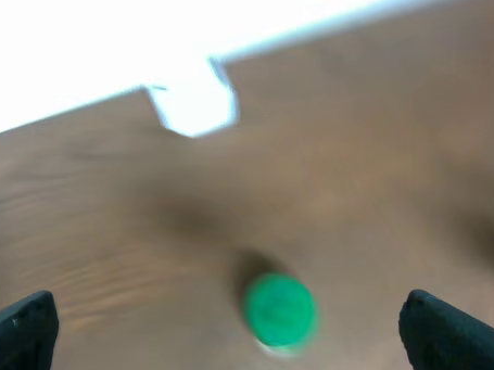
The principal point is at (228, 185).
Locate the scanner in 3D relative to the camera. Output x, y, z in millimeters, where the axes are x right, y down, z forward.
Answer:
-52, -116, 500
where's the green lid relative to the fingertips? xyz in millimeters, axes x right, y down, z forward
Answer:
56, 100, 280
